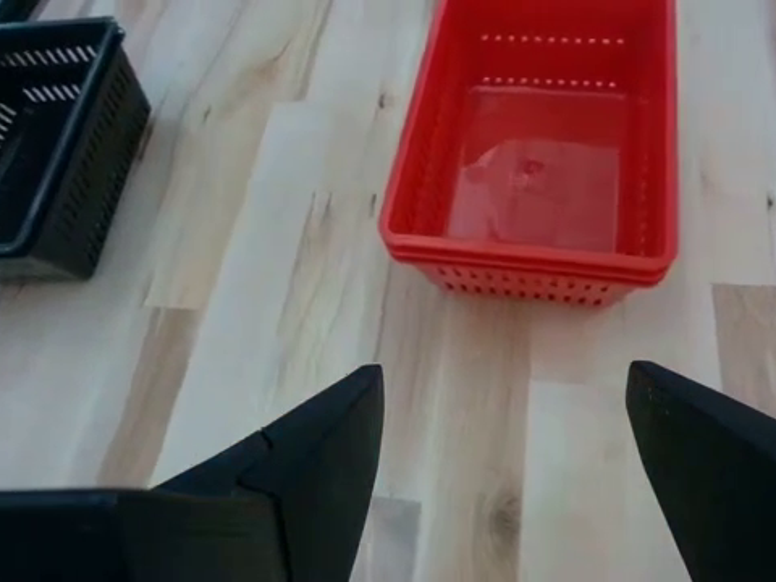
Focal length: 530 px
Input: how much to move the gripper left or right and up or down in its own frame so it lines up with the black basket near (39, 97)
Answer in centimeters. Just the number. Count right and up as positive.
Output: [-28.5, 6.2]
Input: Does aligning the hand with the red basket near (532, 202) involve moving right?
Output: yes
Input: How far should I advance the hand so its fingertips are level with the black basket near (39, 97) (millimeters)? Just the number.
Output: 267
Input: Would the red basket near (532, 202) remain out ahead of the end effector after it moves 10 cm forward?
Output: yes
